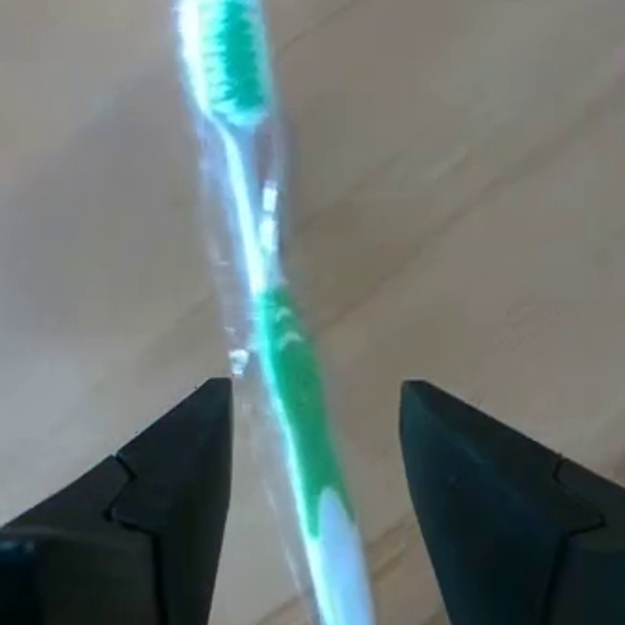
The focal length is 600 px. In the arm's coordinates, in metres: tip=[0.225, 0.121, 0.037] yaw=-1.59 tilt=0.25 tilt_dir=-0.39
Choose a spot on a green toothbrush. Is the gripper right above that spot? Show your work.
Green toothbrush: at (276, 345)
Where the gripper would land: (293, 380)
Error right in the picture ≈ -0.004 m
Error up in the picture ≈ 0.008 m
Picture right, in the arm's axes = (cos(yaw), sin(yaw)) = (cos(-1.59), sin(-1.59)) = (-0.019, -1.000)
Picture up, in the arm's axes = (-sin(yaw), cos(yaw)) = (1.000, -0.019)
Move = error right × picture right + error up × picture up = -0.004 × (-0.019, -1.000) + 0.008 × (1.000, -0.019) = (0.008, 0.004) m
New position = tip + move = (0.225, 0.121) + (0.008, 0.004) = (0.233, 0.125) m
Distance to move = √(0.008² + 0.004²) = 0.009 m
Lined up (within 0.02 m)? 0.009 < 0.02, so yes
